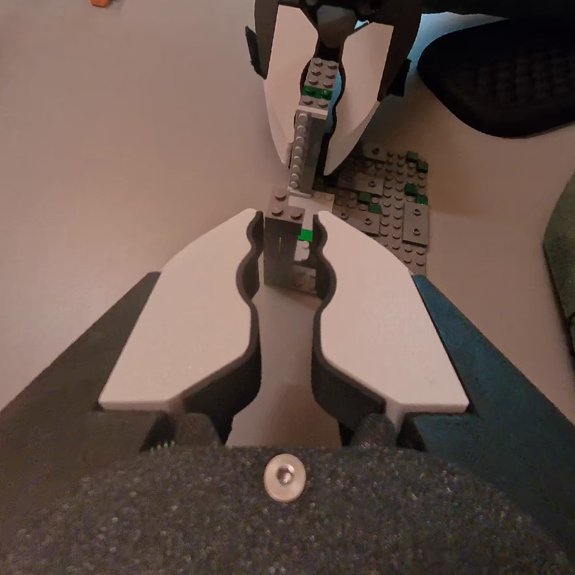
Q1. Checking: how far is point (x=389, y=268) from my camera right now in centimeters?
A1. approximately 10 centimeters

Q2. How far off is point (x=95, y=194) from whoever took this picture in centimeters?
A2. approximately 23 centimeters

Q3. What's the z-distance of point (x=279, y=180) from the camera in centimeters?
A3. approximately 24 centimeters

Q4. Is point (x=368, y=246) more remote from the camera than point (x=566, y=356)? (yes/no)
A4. no

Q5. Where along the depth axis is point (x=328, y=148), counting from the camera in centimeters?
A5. approximately 21 centimeters

